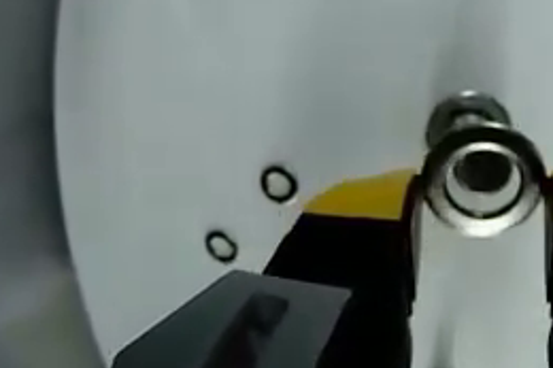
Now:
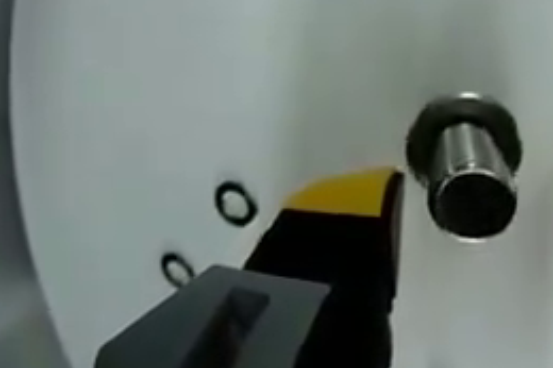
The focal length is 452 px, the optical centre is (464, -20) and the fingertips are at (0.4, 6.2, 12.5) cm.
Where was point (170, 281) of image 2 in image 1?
[213, 256]
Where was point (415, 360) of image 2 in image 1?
[425, 325]
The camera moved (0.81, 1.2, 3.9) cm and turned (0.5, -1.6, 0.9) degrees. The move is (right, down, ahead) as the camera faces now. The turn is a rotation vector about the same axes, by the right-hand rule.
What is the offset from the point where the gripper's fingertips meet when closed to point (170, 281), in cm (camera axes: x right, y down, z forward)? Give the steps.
In image 1: (213, 256)
Lens distortion: too large to triangulate
Depth: about 13.5 cm
Right of the camera: about -13.1 cm
Down from the camera: about 13.4 cm
Offset = (right, down, depth) - fingertips = (-13.1, 13.4, 13.5) - (0.4, 6.2, 12.5) = (-13.5, 7.2, 1.0) cm
Would closing now pinch that exact spot? no
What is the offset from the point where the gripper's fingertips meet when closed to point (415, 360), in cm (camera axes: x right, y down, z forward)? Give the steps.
In image 1: (425, 325)
Lens distortion: too large to triangulate
Depth: about 13.6 cm
Right of the camera: about -2.0 cm
Down from the camera: about 15.6 cm
Offset = (right, down, depth) - fingertips = (-2.0, 15.6, 13.6) - (0.4, 6.2, 12.5) = (-2.4, 9.4, 1.1) cm
Would closing now pinch that exact spot? no
